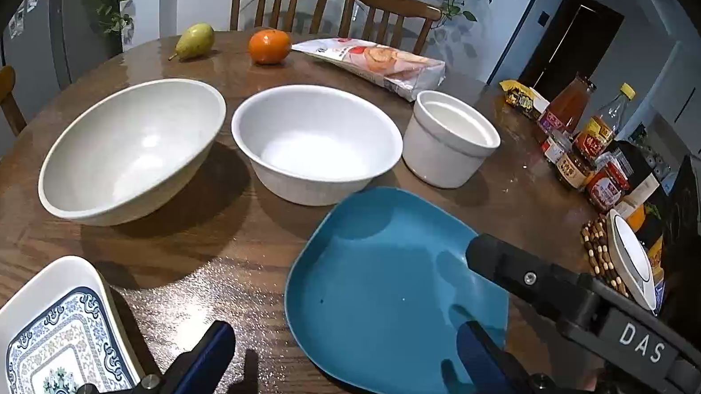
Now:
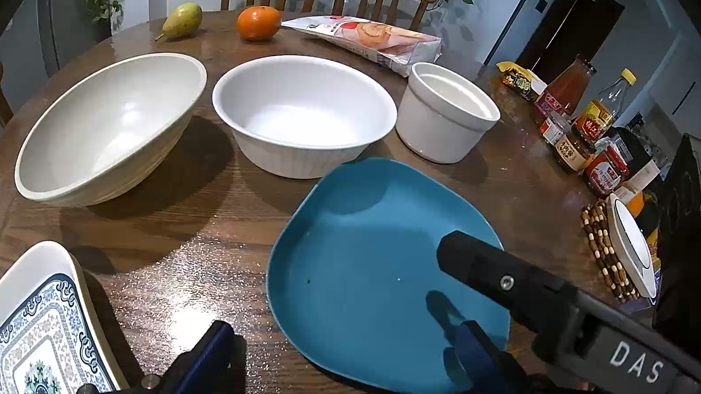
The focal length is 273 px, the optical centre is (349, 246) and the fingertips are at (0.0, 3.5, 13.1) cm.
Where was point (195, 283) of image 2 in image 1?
[216, 301]
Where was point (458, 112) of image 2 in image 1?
[460, 141]
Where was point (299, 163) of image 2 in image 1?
[313, 192]
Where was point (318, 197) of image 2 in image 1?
[332, 223]
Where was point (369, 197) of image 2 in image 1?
[379, 222]
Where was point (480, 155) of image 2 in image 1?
[482, 177]
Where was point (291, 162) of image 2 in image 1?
[305, 191]
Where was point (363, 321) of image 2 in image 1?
[372, 337]
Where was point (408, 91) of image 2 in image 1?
[413, 119]
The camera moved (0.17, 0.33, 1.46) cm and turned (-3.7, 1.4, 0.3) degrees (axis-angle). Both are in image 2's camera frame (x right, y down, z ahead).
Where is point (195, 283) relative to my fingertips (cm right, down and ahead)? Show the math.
In image 1: (216, 301)
Lens distortion: too large to triangulate
Depth by eye ≈ 12.4 cm
Right of the camera ≈ -7.9 cm
Down from the camera ≈ 1.9 cm
From the fingertips = (right, down, depth) - fingertips = (-7.9, 1.9, 12.4) - (0.0, 3.5, 13.1) = (-7.9, -1.6, -0.7) cm
Between the fingers? no
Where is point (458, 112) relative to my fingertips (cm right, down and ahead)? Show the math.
In image 1: (460, 141)
Lens distortion: too large to triangulate
Depth by eye ≈ 16.6 cm
Right of the camera ≈ 7.8 cm
Down from the camera ≈ -9.5 cm
From the fingertips = (right, down, depth) - fingertips = (7.8, -9.5, 16.6) - (0.0, 3.5, 13.1) = (7.8, -13.0, 3.5) cm
Between the fingers? no
